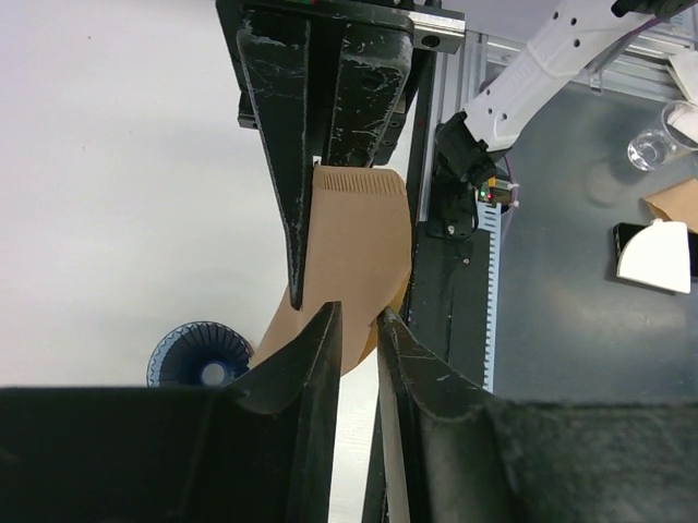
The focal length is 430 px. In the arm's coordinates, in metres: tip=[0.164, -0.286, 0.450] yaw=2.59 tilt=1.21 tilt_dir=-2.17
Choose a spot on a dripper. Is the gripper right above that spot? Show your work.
Dripper: at (199, 353)
Where the gripper would land: (355, 320)
Error right in the image ≈ -0.134 m
Error up in the image ≈ 0.027 m, after correcting for the viewing angle (in raw pixels, the point is below the landing spot)
Image right, in the arm's axes = (cos(yaw), sin(yaw)) = (cos(2.59), sin(2.59)) = (-0.852, 0.524)
Image up, in the arm's axes = (-sin(yaw), cos(yaw)) = (-0.524, -0.852)
Move = error right × image right + error up × image up = -0.134 × (-0.852, 0.524) + 0.027 × (-0.524, -0.852) = (0.100, -0.093) m
Target = tip + move = (0.164, -0.286) + (0.100, -0.093) = (0.264, -0.379) m
Distance to move = √(0.100² + (-0.093)²) = 0.137 m
Lined up (within 0.02 m)? 0.137 ≥ 0.02, so no
